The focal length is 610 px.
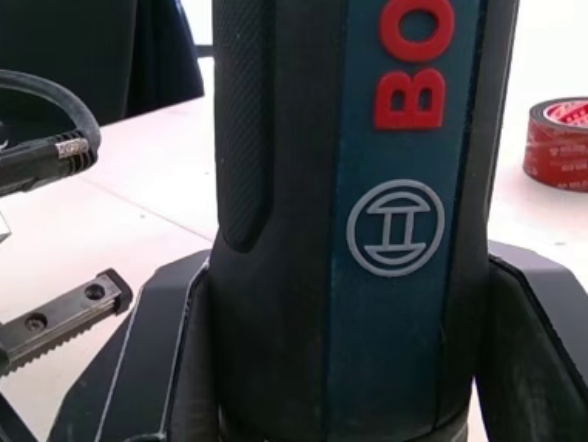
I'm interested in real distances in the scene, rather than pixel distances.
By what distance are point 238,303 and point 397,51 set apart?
1.38 inches

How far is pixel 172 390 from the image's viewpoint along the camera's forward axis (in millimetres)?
61

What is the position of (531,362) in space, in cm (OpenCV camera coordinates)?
(2.6, 1.6, 6.8)

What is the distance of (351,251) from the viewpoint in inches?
2.70

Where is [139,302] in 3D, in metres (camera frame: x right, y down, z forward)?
(-0.019, 0.010, 0.075)

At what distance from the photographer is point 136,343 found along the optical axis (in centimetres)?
6.7

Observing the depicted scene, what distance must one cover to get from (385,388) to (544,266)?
25mm

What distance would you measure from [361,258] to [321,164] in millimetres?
12

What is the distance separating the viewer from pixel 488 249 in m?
0.083

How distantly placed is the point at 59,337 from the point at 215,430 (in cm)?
7.8

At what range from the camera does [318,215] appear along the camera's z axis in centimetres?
6.8

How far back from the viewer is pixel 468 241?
0.072 m

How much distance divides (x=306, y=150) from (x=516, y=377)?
36mm

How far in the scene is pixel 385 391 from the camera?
75mm

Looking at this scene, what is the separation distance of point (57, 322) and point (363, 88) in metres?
0.115

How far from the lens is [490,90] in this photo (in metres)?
0.068

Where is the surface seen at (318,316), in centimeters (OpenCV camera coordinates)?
(0.3, 1.1, 7.1)

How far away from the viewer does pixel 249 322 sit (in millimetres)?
76
